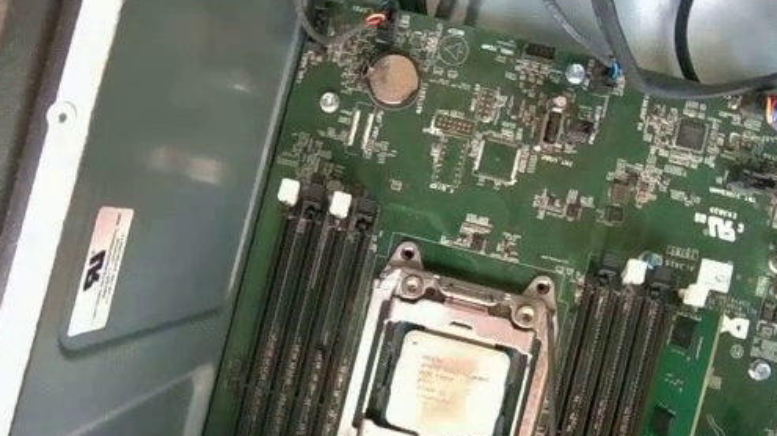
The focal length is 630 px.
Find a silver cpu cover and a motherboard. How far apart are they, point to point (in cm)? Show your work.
Silver cpu cover: at (452, 353), depth ≈ 24.3 cm
Motherboard: at (550, 265), depth ≈ 25.1 cm
Gap in the image plane ≈ 5.2 cm
Depth gap = 25.1 - 24.3 = 0.8 cm
Straight-line distance = sqrt(gap in the image plane^2 + depth gap^2) = sqrt(5.2^2 + 0.8^2) = 5.3 cm
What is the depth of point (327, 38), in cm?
23.9
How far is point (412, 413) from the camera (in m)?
0.243
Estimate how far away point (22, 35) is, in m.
0.105
